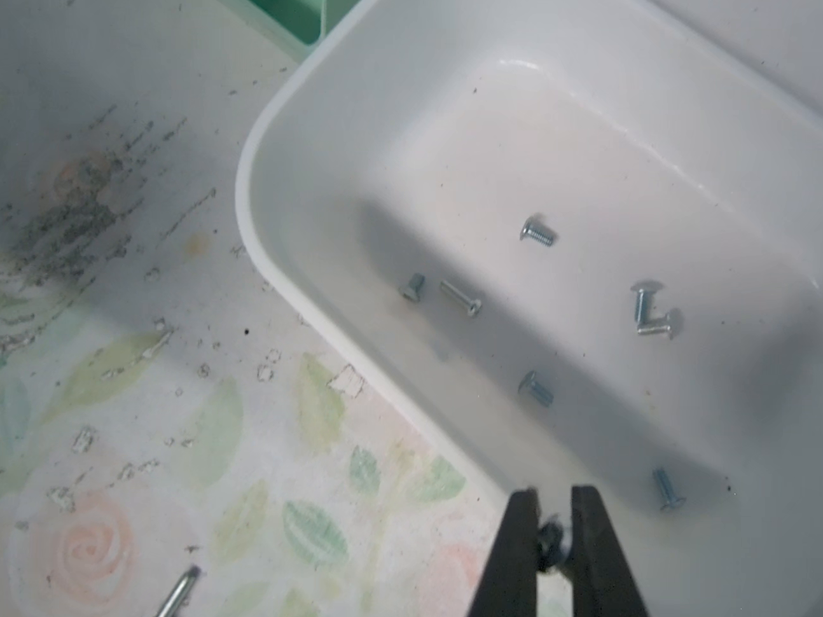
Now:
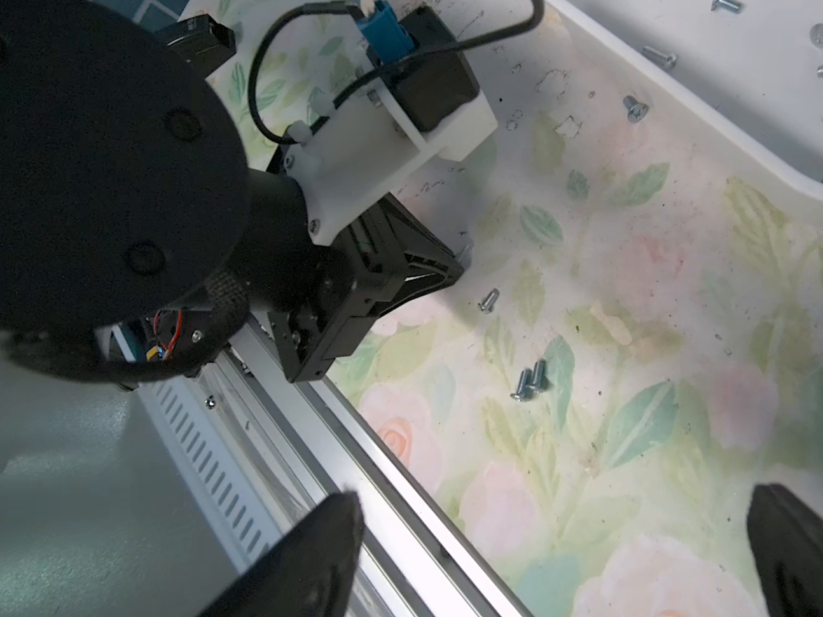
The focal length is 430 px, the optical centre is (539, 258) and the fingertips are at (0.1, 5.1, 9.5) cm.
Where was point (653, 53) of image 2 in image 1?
[452, 293]
